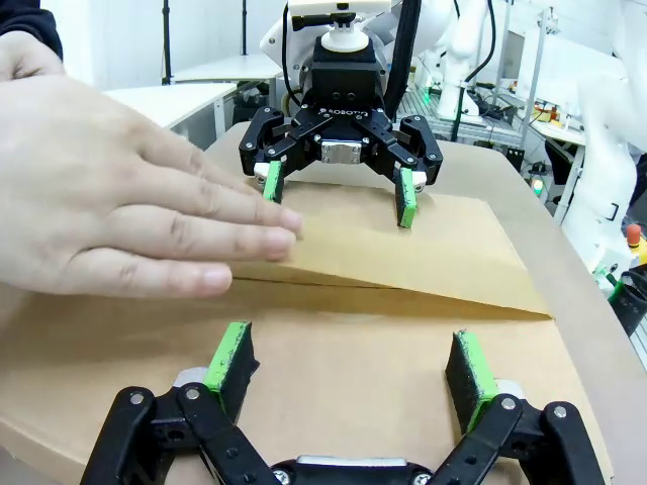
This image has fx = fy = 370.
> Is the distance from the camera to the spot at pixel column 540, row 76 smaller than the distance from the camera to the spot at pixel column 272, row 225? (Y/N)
N
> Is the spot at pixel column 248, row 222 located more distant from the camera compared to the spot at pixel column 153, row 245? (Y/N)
Y
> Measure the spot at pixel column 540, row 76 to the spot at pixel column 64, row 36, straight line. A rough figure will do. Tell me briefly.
roughly 2279 mm
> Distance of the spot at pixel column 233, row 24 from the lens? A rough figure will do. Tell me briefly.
2517 mm, roughly.
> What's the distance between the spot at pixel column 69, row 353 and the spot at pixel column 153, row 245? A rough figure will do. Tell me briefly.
~70 mm
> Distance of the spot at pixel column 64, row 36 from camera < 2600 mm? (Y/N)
Y
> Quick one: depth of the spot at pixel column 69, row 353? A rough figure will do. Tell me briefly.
It's about 132 mm away.
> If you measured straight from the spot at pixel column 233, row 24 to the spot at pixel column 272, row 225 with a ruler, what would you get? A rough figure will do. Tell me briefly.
My estimate is 3032 mm.
